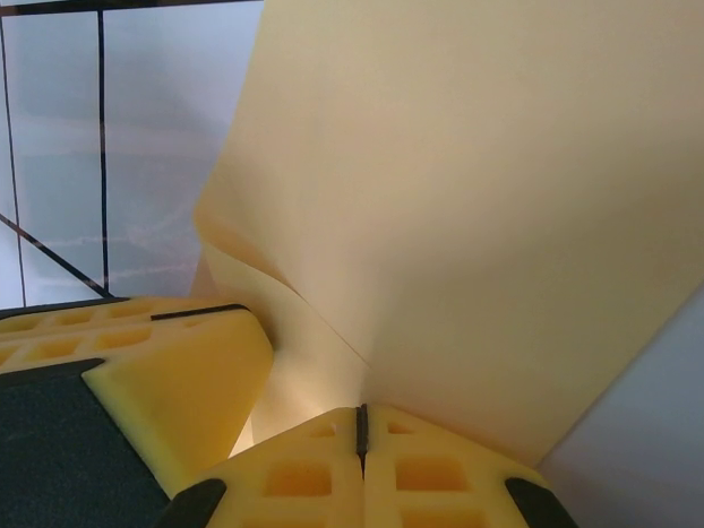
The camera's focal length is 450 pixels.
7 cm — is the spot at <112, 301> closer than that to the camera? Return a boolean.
False
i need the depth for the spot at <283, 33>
Approx. 9 cm
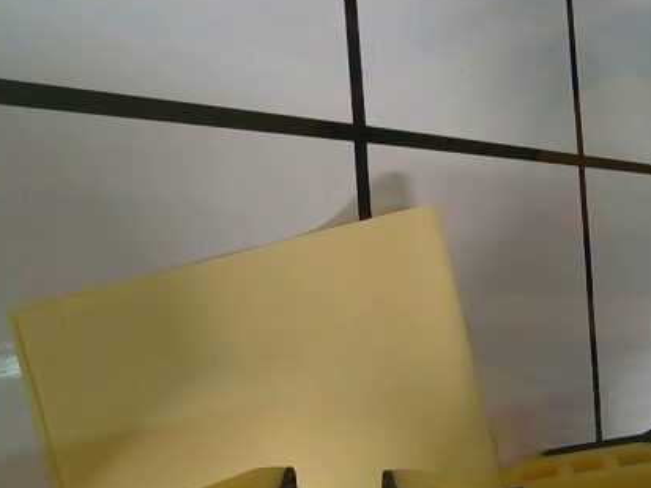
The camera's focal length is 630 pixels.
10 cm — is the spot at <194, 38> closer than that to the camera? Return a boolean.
False
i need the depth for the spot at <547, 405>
Approx. 18 cm
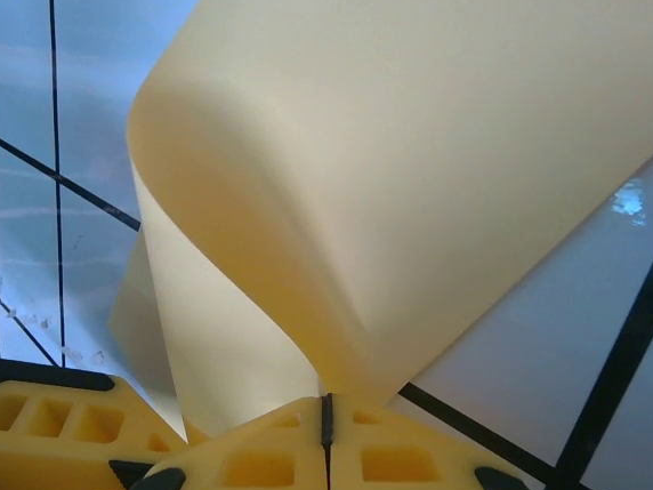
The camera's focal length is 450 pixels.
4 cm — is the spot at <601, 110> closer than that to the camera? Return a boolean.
False
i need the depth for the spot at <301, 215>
Approx. 10 cm
